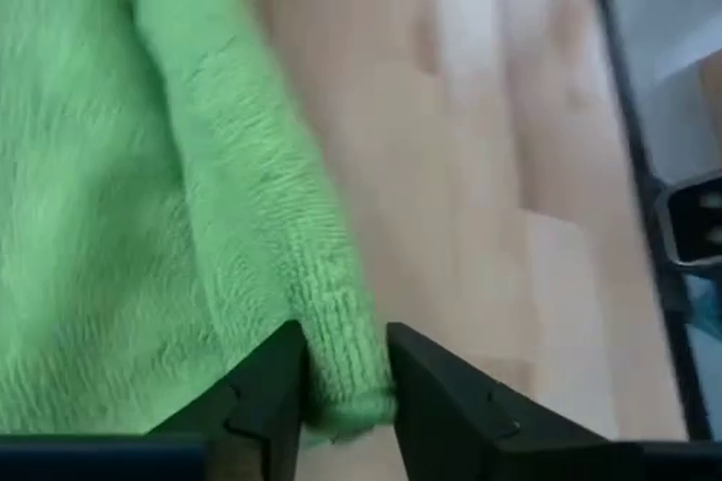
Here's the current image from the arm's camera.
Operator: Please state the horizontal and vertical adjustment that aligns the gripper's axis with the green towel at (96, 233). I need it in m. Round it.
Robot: left 0.06 meters, up 0.02 meters
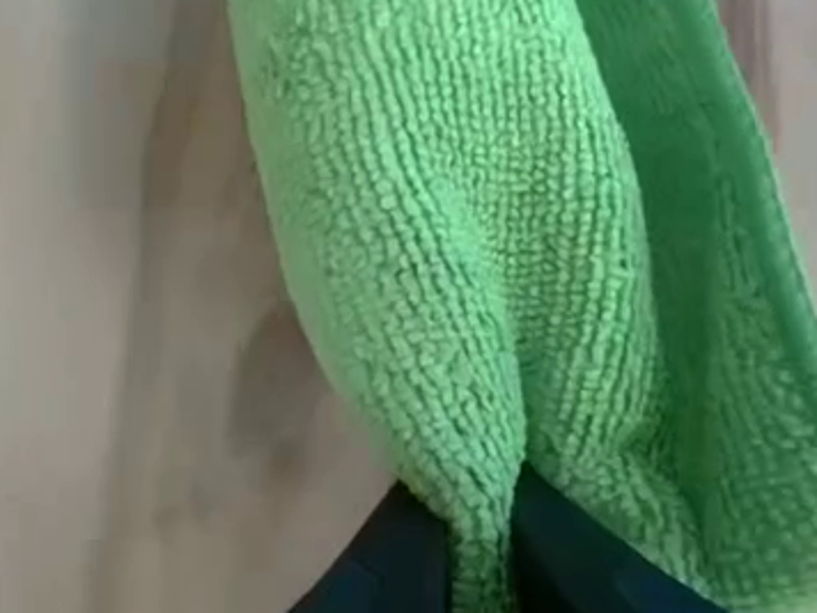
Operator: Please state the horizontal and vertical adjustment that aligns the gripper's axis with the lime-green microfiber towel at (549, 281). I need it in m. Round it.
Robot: right 0.01 meters, up 0.03 meters
